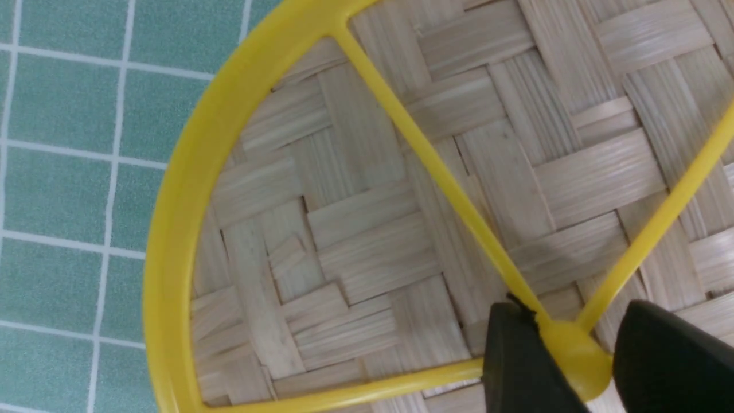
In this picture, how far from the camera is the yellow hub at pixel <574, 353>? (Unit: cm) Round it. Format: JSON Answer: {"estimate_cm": 12}
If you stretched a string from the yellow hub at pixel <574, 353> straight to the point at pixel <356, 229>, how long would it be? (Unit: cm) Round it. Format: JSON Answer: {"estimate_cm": 6}
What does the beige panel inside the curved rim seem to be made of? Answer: It seems to be made of flat strips of bamboo or a similar plant fibre.
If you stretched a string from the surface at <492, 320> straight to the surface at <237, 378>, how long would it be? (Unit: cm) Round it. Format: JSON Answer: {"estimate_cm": 7}
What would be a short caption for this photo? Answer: Gripper at a yellow-framed woven panel
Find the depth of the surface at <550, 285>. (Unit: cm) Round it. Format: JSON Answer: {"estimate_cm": 13}
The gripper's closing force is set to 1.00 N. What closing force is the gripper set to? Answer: The gripper's closing force is set to 1.00 N.
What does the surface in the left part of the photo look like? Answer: It is a green surface with a grid of pale lines.
